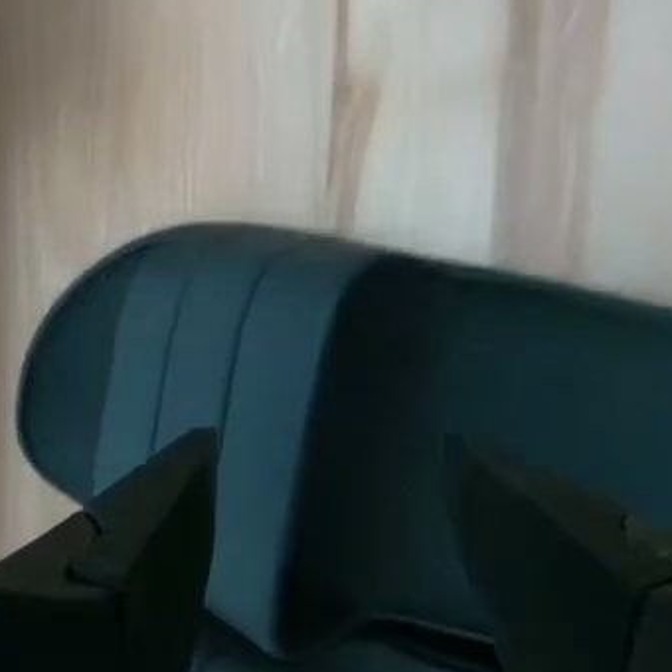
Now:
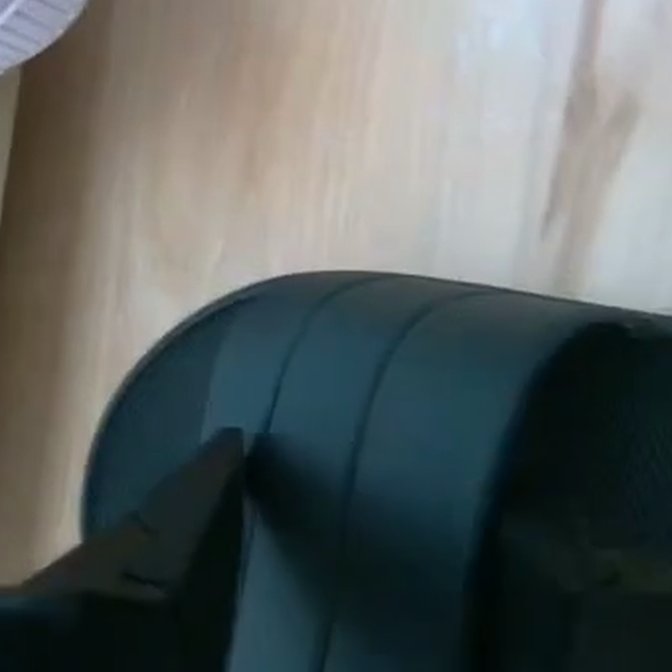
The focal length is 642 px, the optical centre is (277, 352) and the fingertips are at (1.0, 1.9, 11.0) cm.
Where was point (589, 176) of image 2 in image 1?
[352, 147]
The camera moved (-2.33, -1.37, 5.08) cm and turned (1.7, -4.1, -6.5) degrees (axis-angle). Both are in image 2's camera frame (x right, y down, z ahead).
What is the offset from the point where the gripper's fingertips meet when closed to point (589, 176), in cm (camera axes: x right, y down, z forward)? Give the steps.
In image 1: (352, 147)
Lens distortion: small
With the camera's turn undone = (352, 147) rotated by (-1.7, 4.1, 6.5) degrees = (420, 178)
Shift in x = 420 - 589 = -169 px
Pixels from centre = 420 - 277 = 143 px
Depth = (focal length × move right - pixels from centre × move ahead) / shift = (642 × (-2.33) - 143 × 5.08) / (-169) = (-1495.86 - 726.44) / (-169) = -2222.3 / (-169) = 13.1 cm
Right of the camera = (x - centre x) × depth / focal length = (589 - 277) × 13.1 / 642 = 6.4 cm
Down from the camera = (y - centre y) × depth / focal length = (176 - 352) × 13.1 / 642 = -3.6 cm
Offset = (right, down, depth) - fingertips = (6.4, -3.6, 13.1) - (1.0, 1.9, 11.0) = (5.4, -5.5, 2.1) cm
Between the fingers? no
